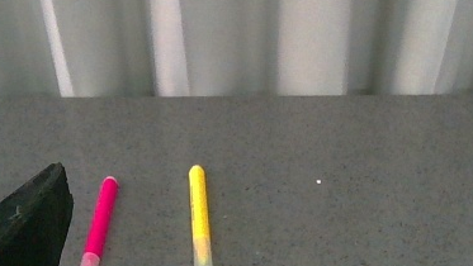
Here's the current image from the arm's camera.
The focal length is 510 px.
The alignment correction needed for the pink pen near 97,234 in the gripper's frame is 12.5 cm left and 28.2 cm down.
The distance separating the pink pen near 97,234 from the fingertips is 38.9 cm.
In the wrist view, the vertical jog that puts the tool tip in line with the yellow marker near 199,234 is 28.1 cm down.
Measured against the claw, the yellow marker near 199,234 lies left.
